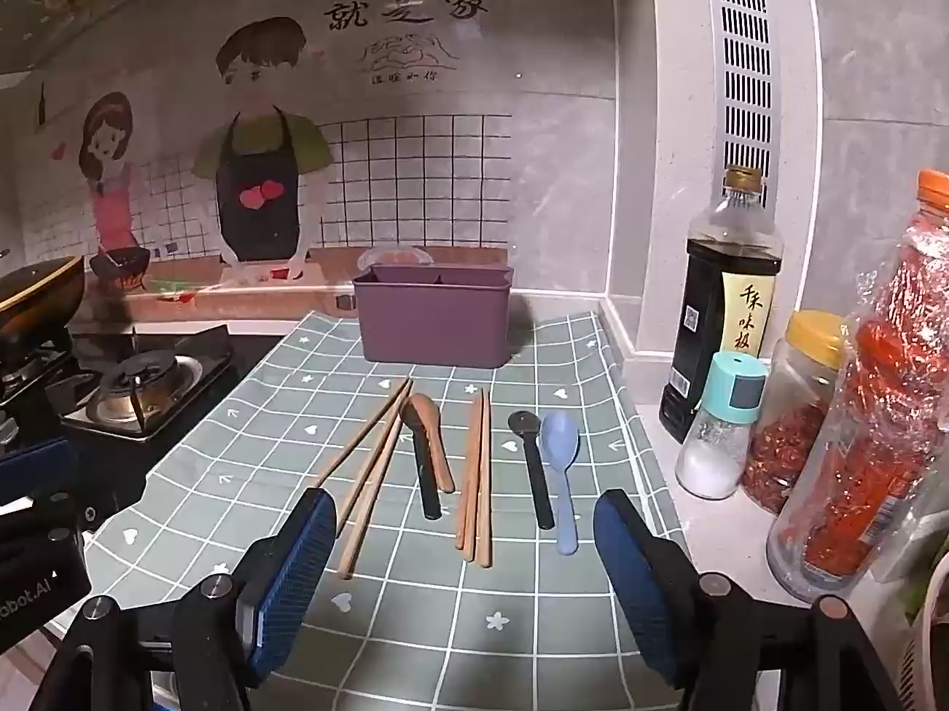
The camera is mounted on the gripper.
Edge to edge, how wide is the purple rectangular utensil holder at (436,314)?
About 181 millimetres

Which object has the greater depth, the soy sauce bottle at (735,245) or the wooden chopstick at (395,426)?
The wooden chopstick

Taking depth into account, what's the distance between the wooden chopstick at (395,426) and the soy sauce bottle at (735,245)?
About 352 millimetres

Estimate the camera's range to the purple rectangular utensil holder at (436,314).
About 522 millimetres

